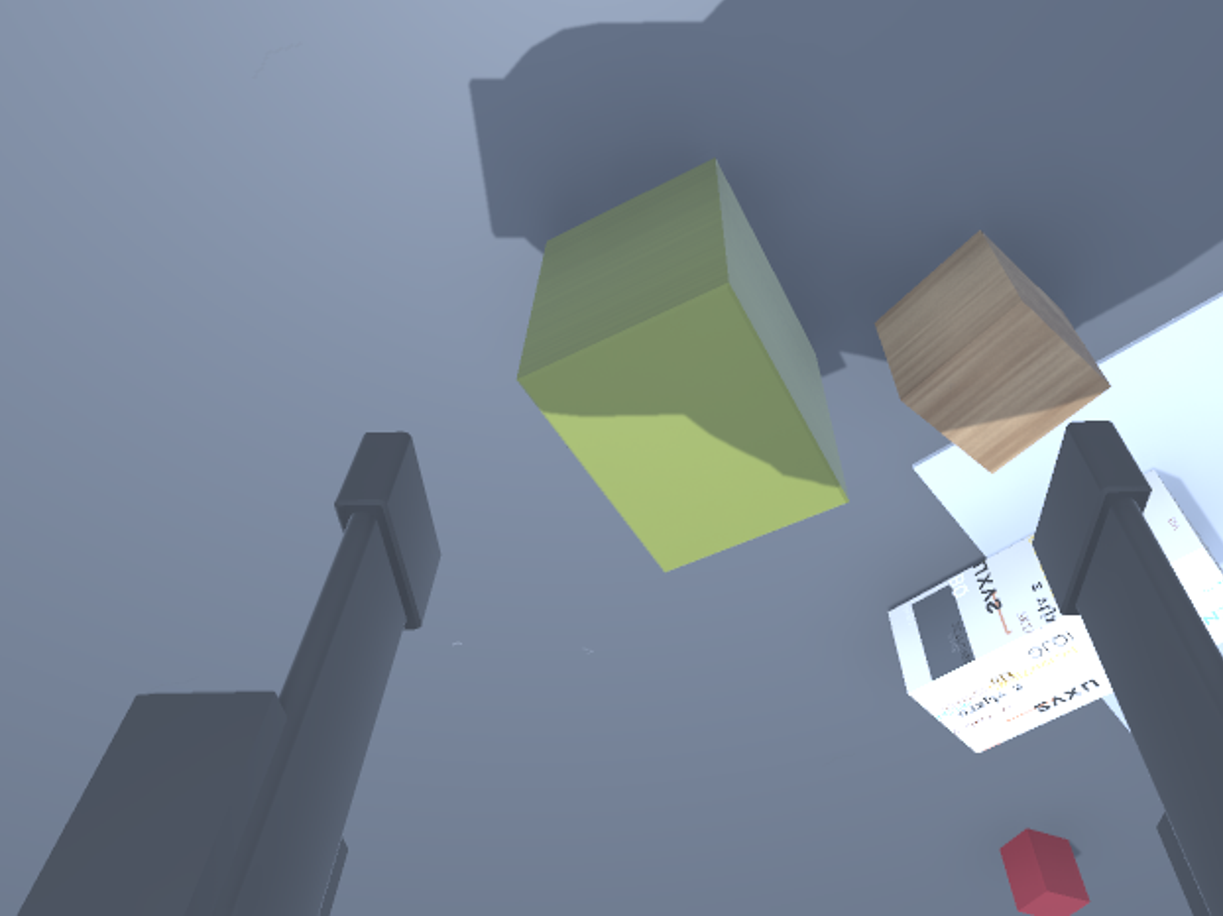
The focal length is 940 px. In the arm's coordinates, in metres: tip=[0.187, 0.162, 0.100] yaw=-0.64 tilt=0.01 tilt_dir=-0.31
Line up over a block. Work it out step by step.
Block: pixel (681, 372)
Where the gripper would land: (708, 156)
Error right in the picture ≈ -0.009 m
Error up in the picture ≈ -0.020 m
Picture right, in the arm's axes = (cos(yaw), sin(yaw)) = (cos(-0.64), sin(-0.64)) = (0.802, -0.597)
Picture up, in the arm's axes = (-sin(yaw), cos(yaw)) = (0.597, 0.802)
Move = error right · picture right + error up · picture up = -0.009 · (0.802, -0.597) + (-0.020) · (0.597, 0.802) = (-0.019, -0.011) m
Target = tip + move = (0.187, 0.162) + (-0.019, -0.011) = (0.168, 0.151) m
Length of the move = √((-0.019)² + (-0.011)²) = 0.022 m
Lined up before the move (within 0.02 m)? 0.022 ≥ 0.02, so no
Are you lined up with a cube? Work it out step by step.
Cube: pixel (988, 354)
Where the gripper would land: (708, 156)
Error right in the picture ≈ 0.068 m
Error up in the picture ≈ -0.036 m
Picture right, in the arm's axes = (cos(yaw), sin(yaw)) = (cos(-0.64), sin(-0.64)) = (0.802, -0.597)
Picture up, in the arm's axes = (-sin(yaw), cos(yaw)) = (0.597, 0.802)
Move = error right · picture right + error up · picture up = 0.068 · (0.802, -0.597) + (-0.036) · (0.597, 0.802) = (0.033, -0.069) m
Target = tip + move = (0.187, 0.162) + (0.033, -0.069) = (0.220, 0.093) m
Length of the move = √(0.033² + (-0.069)²) = 0.076 m
Lined up (within 0.02 m)? 0.076 ≥ 0.02, so no
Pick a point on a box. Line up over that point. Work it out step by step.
Box: pixel (1017, 637)
Where the gripper would land: (708, 156)
Error right in the picture ≈ 0.097 m
Error up in the picture ≈ -0.146 m
Picture right, in the arm's axes = (cos(yaw), sin(yaw)) = (cos(-0.64), sin(-0.64)) = (0.802, -0.597)
Picture up, in the arm's axes = (-sin(yaw), cos(yaw)) = (0.597, 0.802)
Move = error right · picture right + error up · picture up = 0.097 · (0.802, -0.597) + (-0.146) · (0.597, 0.802) = (-0.009, -0.175) m
Target = tip + move = (0.187, 0.162) + (-0.009, -0.175) = (0.178, -0.013) m
Length of the move = √((-0.009)² + (-0.175)²) = 0.175 m
Lined up before the move (within 0.02 m)? 0.175 ≥ 0.02, so no
